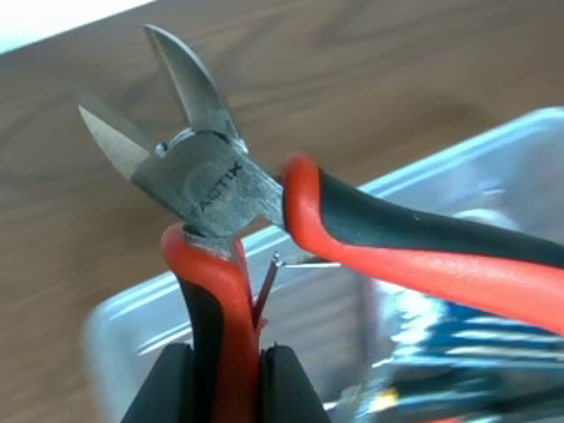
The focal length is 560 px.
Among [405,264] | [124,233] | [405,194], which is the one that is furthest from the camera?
[124,233]

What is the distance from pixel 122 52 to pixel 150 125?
7.8 centimetres

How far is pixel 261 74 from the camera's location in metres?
0.466

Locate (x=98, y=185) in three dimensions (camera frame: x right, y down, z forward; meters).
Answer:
(-0.140, -0.020, 0.414)

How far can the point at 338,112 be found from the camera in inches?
18.04

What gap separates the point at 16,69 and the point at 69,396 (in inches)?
10.63

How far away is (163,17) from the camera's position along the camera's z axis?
479mm

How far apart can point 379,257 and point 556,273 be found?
2.8 centimetres

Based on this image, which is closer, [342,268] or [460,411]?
[460,411]

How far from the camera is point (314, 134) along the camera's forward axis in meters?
0.448

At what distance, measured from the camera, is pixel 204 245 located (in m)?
0.086

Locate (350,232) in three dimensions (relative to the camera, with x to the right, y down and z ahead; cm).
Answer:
(1.0, 0.3, 8.3)

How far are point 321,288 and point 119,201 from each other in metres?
0.162

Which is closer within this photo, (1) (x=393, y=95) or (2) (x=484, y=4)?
(1) (x=393, y=95)

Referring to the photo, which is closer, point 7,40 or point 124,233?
point 124,233

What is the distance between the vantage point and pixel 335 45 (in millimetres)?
484

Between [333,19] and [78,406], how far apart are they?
14.72 inches

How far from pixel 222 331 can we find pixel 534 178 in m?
0.364

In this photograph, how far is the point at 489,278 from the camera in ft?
0.287

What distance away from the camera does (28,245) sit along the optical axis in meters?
0.391

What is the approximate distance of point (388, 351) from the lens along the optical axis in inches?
15.00

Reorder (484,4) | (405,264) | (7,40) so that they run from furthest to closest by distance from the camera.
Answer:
(484,4)
(7,40)
(405,264)

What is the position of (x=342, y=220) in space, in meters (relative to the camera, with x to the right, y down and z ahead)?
(0.009, 0.001, 0.083)
